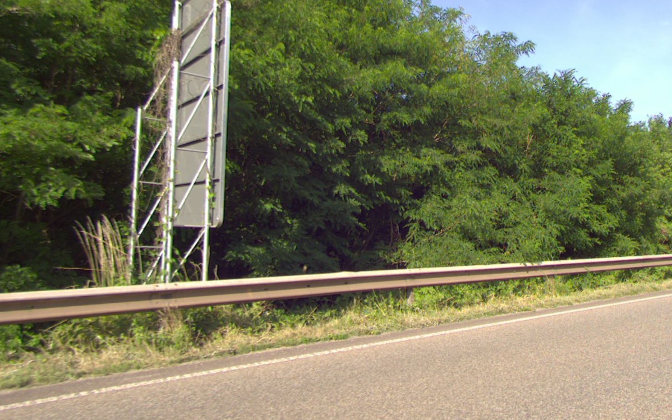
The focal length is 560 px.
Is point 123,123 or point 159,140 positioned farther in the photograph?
point 159,140

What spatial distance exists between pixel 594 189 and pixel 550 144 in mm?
2301

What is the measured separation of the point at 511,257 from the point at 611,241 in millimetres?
7225

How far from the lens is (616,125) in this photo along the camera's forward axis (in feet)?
50.6

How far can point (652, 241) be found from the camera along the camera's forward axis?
1827cm

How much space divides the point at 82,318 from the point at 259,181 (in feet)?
28.5

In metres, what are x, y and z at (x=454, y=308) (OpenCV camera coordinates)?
(1.93, 1.54, 8.90)

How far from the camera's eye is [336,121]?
13656 mm

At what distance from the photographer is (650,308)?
9.37 meters

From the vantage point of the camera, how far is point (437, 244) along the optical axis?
13883 mm

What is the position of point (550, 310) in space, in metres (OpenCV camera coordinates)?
(3.67, 1.66, 9.21)

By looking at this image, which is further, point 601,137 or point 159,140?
point 601,137

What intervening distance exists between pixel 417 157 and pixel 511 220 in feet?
11.9

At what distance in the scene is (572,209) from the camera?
14526 mm

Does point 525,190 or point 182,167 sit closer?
point 182,167

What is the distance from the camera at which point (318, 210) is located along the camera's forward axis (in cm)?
1353

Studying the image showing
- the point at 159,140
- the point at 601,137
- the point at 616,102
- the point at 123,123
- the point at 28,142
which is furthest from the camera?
the point at 616,102

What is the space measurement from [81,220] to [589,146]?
14.6 m

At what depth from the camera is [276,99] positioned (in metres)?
11.9

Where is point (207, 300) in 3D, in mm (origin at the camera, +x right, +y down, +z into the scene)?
(-1534, 1060, 6884)

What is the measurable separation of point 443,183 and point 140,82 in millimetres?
8447

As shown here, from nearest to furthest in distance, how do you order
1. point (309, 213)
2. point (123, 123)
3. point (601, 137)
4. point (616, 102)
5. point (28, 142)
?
point (28, 142) < point (123, 123) < point (309, 213) < point (601, 137) < point (616, 102)

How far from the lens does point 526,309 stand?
934 centimetres
